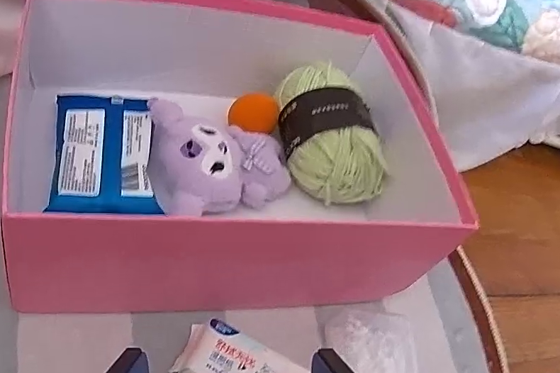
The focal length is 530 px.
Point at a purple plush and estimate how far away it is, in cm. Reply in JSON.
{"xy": [210, 169], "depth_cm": 37.1}
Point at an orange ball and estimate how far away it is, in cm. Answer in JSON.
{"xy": [253, 111], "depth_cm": 40.9}
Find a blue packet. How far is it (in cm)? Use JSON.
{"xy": [103, 137], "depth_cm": 37.5}
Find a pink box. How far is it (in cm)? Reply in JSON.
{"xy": [190, 47], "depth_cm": 40.0}
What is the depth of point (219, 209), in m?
0.376
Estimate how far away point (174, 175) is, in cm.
36.3
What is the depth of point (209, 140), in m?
0.373
